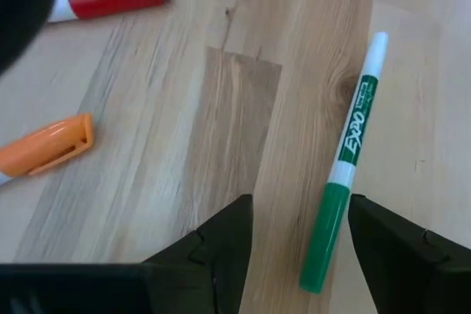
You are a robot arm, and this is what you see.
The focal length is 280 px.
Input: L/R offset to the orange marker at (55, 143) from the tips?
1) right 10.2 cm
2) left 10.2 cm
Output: 2
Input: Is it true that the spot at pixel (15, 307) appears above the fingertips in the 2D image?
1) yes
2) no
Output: 2
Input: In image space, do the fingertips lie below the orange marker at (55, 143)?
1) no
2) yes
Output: 2
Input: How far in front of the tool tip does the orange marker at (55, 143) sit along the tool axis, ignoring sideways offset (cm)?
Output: 1.4 cm.
